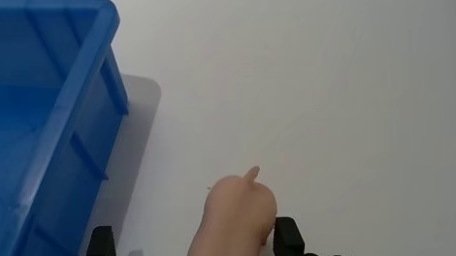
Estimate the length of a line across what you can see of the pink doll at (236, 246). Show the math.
Actual span ≈ 2.6 cm
Edge pixels: (196, 233), (260, 254)
Span in pixels = √((260 − 196)² + (254 − 233)²) = 67 px
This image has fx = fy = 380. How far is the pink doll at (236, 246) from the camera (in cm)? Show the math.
Distance = focal length × actual span ÷ span in pixels = 380 × 2.6 ÷ 67 = 14.7 cm
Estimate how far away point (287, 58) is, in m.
0.26
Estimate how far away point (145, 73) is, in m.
0.27
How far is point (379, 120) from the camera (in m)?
0.22
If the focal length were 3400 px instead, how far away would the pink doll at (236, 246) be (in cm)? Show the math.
Distance = focal length × actual span ÷ span in pixels = 3400 × 2.6 ÷ 67 = 131.9 cm
